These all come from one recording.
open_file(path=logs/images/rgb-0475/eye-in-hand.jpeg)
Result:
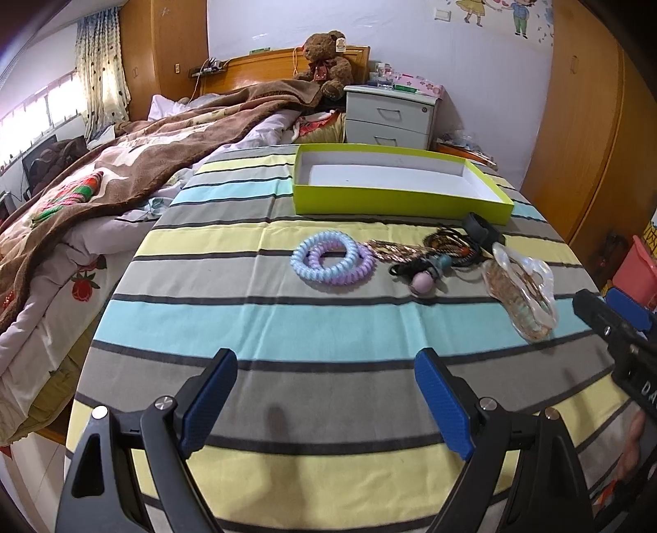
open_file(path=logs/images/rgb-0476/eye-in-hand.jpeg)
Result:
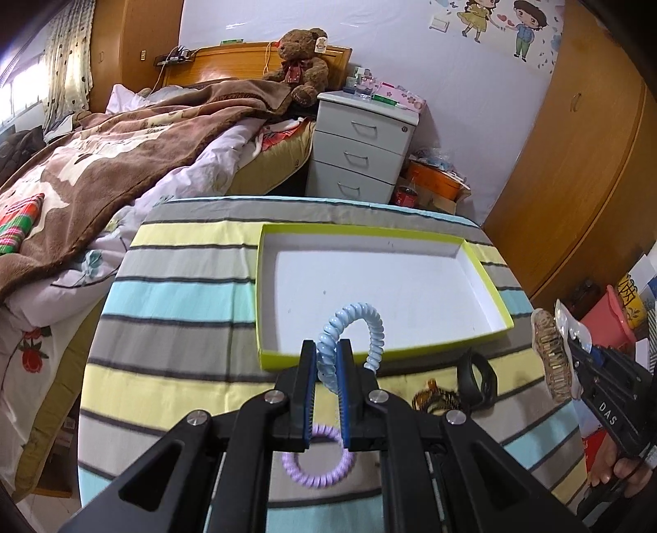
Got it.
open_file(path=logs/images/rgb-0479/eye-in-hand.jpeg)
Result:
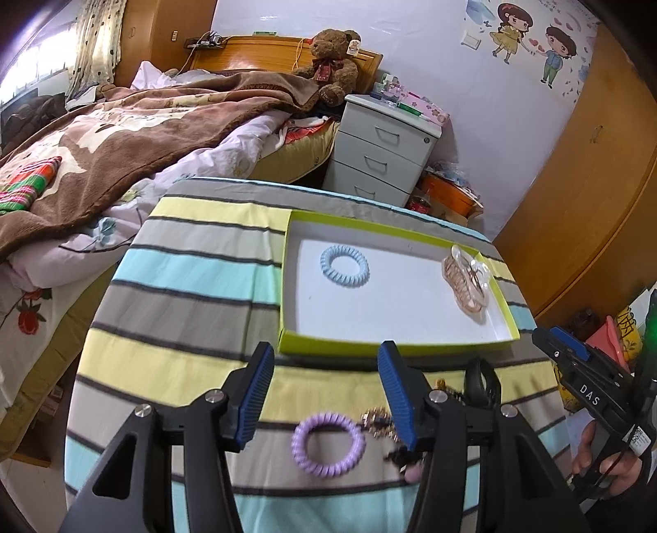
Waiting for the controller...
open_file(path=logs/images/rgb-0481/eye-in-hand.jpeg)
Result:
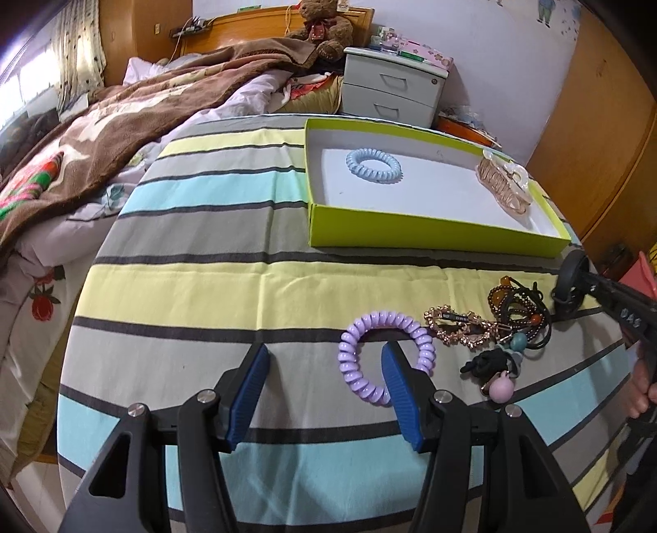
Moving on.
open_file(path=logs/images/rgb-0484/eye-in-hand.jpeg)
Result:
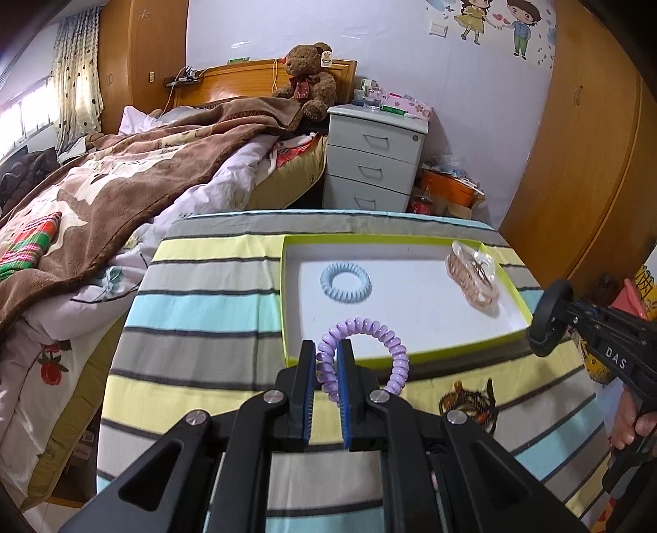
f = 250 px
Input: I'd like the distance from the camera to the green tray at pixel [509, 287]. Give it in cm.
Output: 26.0
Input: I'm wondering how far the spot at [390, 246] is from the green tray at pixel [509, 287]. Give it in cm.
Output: 16.8
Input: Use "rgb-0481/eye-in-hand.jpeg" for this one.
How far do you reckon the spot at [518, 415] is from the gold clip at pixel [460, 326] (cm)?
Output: 8.5
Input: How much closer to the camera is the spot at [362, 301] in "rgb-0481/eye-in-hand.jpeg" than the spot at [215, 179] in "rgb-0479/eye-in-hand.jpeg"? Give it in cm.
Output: 18.7
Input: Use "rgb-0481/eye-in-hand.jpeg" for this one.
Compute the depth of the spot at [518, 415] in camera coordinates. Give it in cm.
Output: 5.9
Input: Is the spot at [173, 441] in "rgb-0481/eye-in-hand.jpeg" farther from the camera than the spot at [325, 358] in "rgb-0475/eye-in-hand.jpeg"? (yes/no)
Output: no
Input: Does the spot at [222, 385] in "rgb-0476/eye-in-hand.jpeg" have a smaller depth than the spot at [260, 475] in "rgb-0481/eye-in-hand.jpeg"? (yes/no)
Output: no
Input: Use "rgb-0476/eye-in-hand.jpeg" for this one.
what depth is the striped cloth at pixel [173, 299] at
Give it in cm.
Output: 21.8
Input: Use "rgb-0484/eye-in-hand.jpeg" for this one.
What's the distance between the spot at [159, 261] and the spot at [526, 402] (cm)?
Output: 46.2
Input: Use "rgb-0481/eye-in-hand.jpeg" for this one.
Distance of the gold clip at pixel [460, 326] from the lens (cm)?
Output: 14.0
